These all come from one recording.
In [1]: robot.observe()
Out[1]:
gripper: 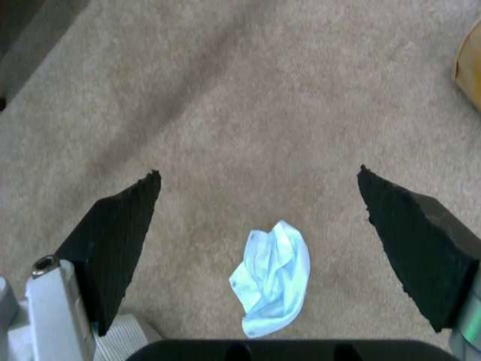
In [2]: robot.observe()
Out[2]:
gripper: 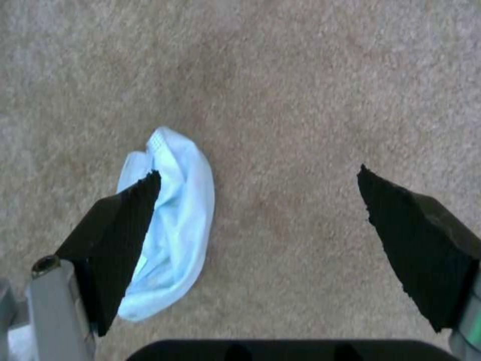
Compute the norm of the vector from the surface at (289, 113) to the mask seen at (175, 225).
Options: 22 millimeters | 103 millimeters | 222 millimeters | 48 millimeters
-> 103 millimeters
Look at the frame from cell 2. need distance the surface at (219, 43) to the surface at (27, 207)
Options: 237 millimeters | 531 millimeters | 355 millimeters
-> 237 millimeters
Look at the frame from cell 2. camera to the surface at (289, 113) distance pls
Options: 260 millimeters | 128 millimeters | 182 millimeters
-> 182 millimeters
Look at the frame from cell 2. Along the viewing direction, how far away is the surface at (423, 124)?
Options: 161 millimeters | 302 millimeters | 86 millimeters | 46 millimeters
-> 161 millimeters
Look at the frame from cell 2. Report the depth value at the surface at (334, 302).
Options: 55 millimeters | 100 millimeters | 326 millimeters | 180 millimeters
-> 180 millimeters
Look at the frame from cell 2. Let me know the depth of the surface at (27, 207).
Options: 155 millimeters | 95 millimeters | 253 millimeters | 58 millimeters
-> 253 millimeters
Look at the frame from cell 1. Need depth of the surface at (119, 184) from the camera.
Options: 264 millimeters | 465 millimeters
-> 465 millimeters
